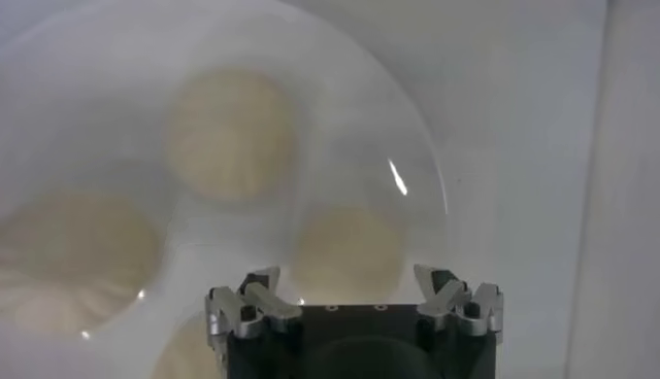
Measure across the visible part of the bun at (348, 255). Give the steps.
True size ≈ 8.0 cm
Opposite edges: (295, 255), (403, 255)
Apparent size = 403 - 295 = 108 px
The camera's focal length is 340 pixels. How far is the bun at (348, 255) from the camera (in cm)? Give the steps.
Depth = focal length · true size / apparent size = 340 · 8.0 / 108 = 25.2 cm
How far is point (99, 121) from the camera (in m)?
0.202
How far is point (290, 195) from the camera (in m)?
0.236
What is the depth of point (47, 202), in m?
0.196
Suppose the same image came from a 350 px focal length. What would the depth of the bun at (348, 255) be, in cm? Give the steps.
Depth = focal length · true size / apparent size = 350 · 8.0 / 108 = 25.9 cm
